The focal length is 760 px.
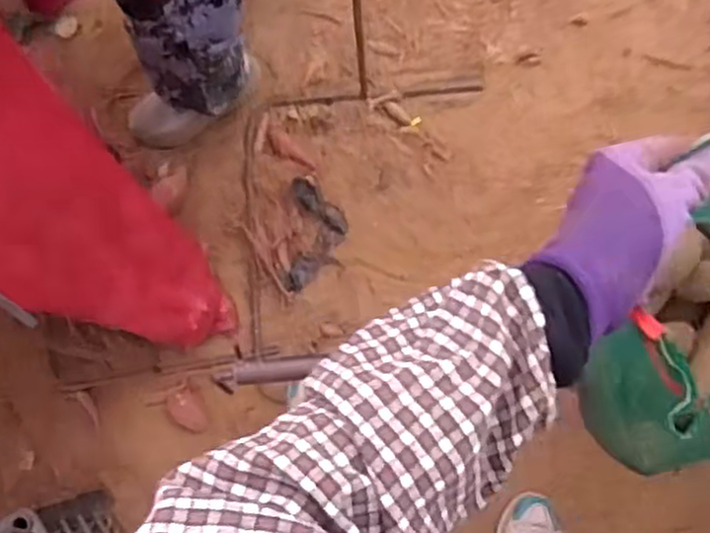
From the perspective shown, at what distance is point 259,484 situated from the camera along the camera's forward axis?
12.94 inches

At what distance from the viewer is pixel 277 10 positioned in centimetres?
154.8

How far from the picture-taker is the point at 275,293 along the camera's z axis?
4.507ft

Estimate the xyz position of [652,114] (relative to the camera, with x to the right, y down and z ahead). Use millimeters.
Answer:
(525, -257, 1419)

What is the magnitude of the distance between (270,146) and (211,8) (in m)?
0.338

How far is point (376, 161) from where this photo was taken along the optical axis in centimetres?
142.9

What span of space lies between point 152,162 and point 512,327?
1.200 meters

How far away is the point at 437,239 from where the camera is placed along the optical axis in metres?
1.375

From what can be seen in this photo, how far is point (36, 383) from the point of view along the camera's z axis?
55.91 inches

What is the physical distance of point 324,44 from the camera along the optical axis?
1498 mm

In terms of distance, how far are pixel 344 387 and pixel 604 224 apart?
0.570 feet

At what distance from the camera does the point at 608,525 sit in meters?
1.280

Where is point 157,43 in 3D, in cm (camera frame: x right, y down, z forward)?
(-29.6, -32.1, 121.3)

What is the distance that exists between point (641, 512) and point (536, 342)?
1085 mm

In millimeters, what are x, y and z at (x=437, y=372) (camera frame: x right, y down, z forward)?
(39, 51, 352)

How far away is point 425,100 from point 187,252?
1.708ft

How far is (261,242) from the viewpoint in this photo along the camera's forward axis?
1.395m

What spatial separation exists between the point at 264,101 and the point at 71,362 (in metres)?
0.594
